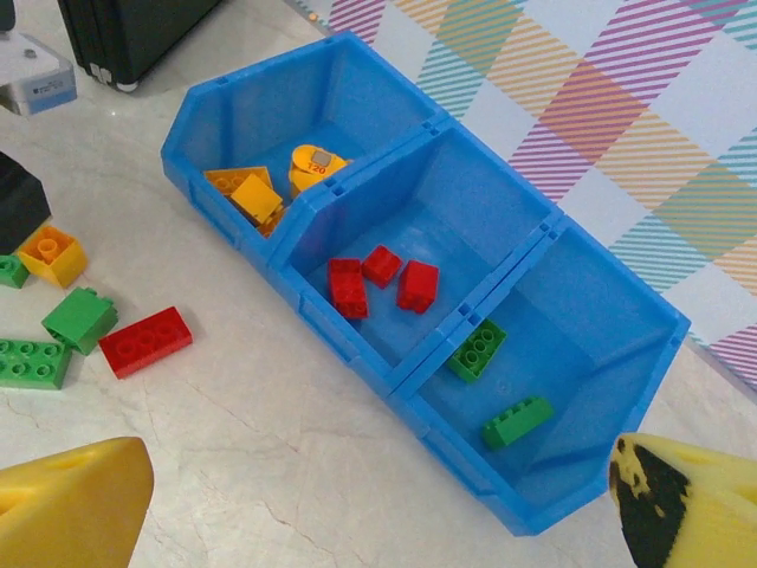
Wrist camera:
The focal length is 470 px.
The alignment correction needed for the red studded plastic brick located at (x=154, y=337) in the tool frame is 0.182m left and 0.133m down.
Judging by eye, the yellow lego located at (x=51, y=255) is 0.373m from the camera.
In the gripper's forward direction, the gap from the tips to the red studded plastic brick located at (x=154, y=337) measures 0.252m.
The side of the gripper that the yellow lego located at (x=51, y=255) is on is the left.
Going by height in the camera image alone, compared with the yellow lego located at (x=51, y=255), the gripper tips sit lower.
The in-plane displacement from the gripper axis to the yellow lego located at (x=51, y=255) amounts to 0.263m left and 0.070m down.
